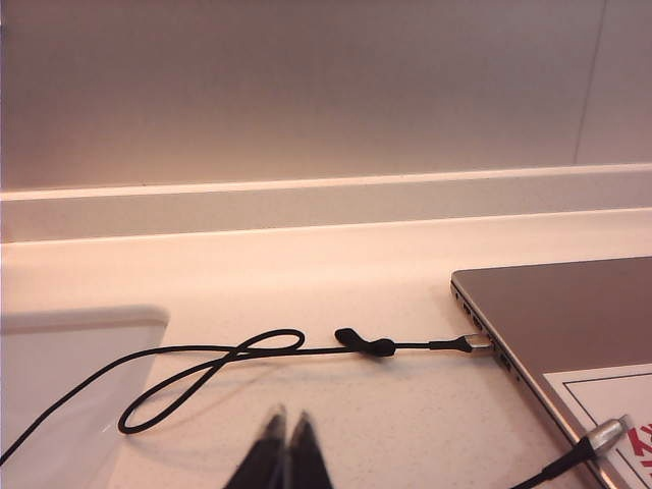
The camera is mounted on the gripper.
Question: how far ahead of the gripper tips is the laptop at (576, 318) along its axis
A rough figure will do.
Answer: 19 cm along the approach axis.

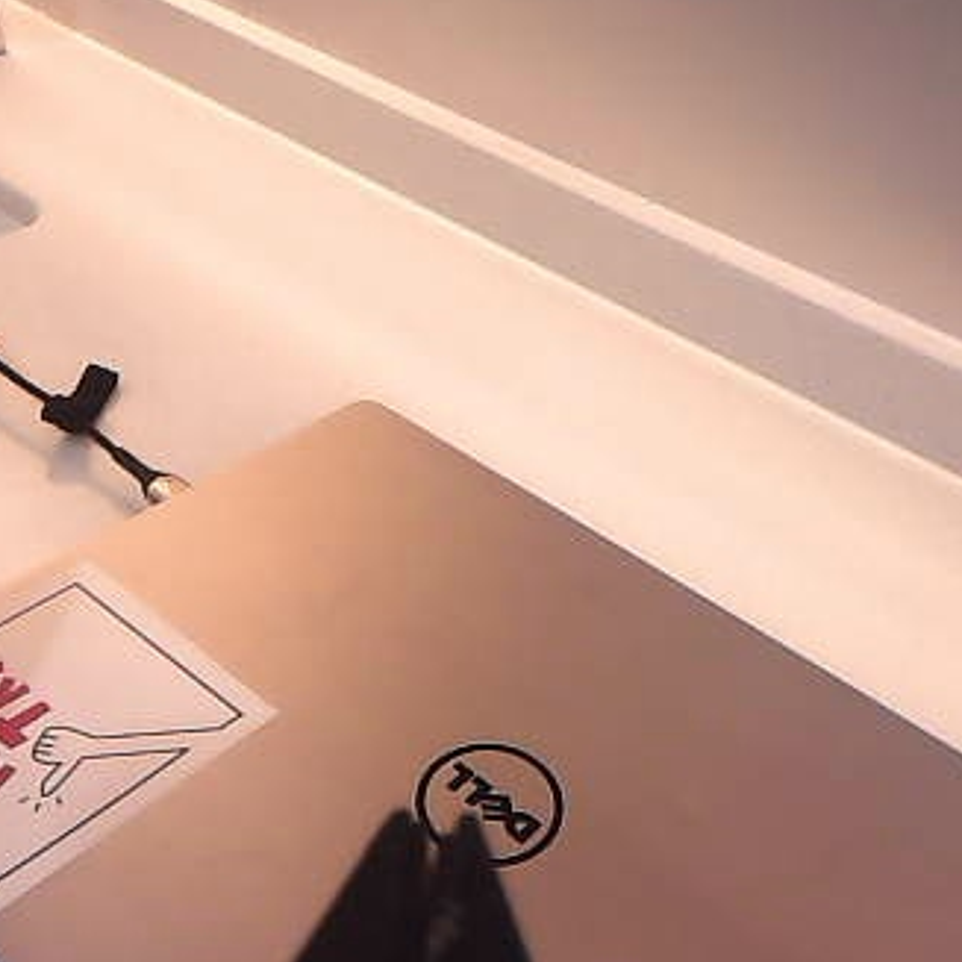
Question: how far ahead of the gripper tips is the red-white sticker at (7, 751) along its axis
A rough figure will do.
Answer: 19 cm along the approach axis.

